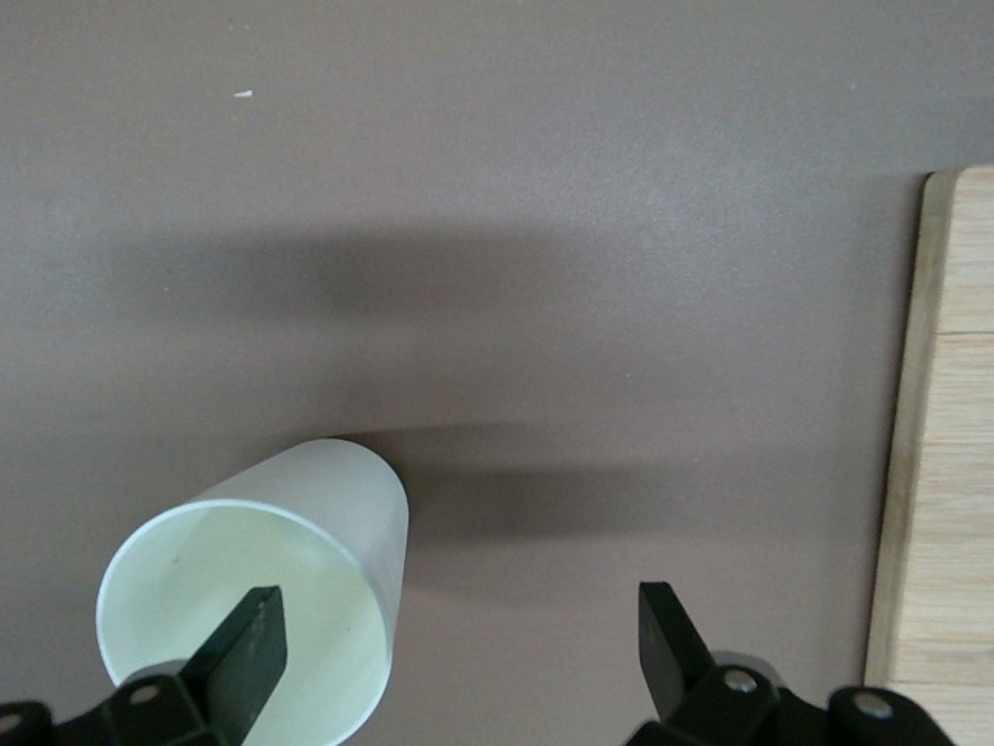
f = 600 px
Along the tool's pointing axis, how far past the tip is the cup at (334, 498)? 0.5 cm
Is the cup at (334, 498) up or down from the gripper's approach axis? up
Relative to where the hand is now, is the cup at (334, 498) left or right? left
